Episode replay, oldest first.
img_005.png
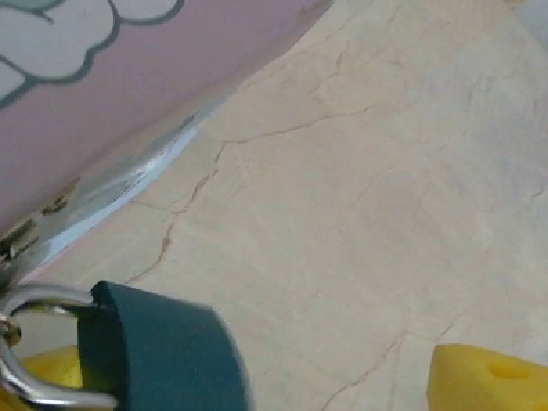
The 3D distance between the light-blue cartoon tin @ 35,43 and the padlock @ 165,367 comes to 46 mm.
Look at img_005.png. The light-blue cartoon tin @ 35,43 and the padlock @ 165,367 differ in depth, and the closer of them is the light-blue cartoon tin.
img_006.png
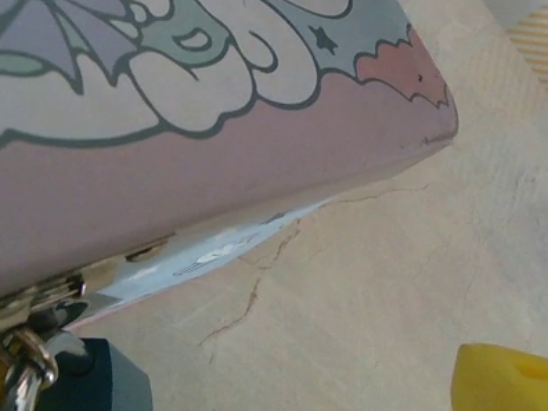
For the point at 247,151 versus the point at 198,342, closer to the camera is the point at 247,151.
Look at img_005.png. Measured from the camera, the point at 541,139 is 357 mm away.
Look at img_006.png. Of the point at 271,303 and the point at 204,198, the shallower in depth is the point at 204,198.
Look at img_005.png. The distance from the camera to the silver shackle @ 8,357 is 67 mm.
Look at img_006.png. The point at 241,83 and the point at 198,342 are 82 mm apart.
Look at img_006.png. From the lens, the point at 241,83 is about 71 mm away.
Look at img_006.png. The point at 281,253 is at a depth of 168 mm.
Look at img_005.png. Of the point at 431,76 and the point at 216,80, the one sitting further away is the point at 431,76.
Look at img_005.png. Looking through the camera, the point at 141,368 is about 74 mm away.
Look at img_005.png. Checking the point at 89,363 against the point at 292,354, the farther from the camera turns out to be the point at 292,354.
